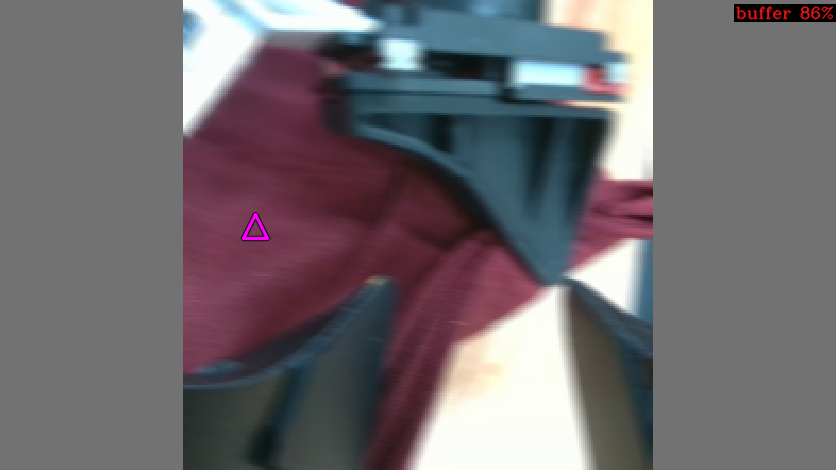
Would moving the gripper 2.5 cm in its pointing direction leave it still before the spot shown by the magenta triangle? Yep
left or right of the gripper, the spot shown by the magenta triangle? Left
